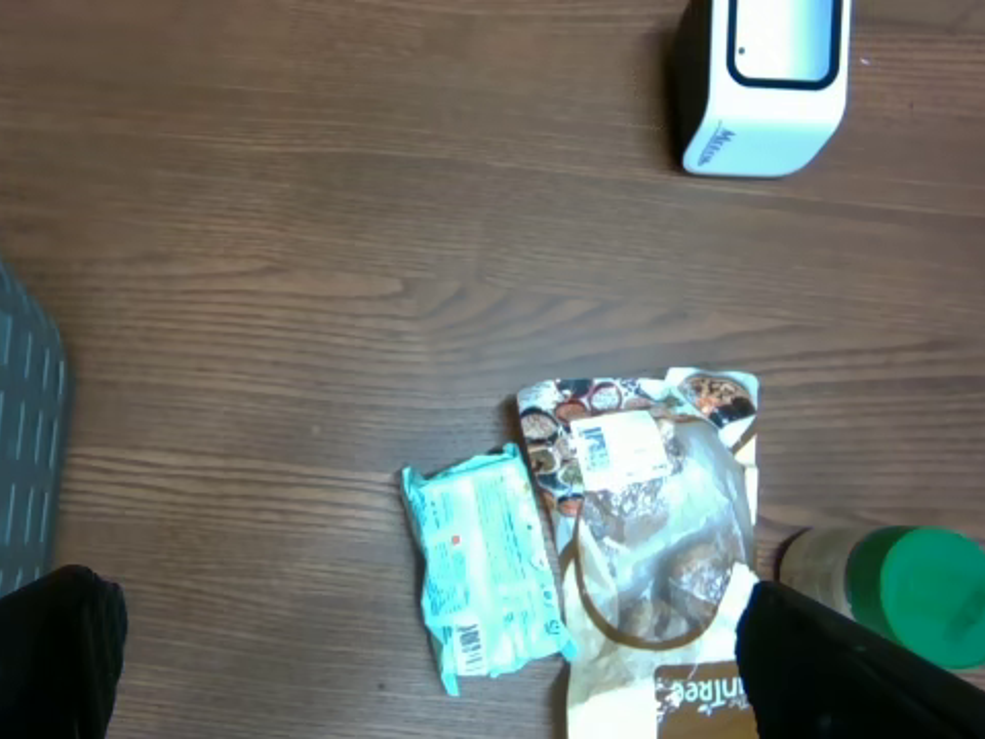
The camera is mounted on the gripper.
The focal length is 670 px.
The overall length of the teal snack packet works out to 11.4 cm.
The distance separating the brown cookie bag at (x=657, y=536) and the green-lidded jar at (x=914, y=592) is roughly 11.9 cm.
A gripper closing on the teal snack packet needs an opening of about 6.9 cm.
The camera sees the brown cookie bag at a depth of 36.9 cm.
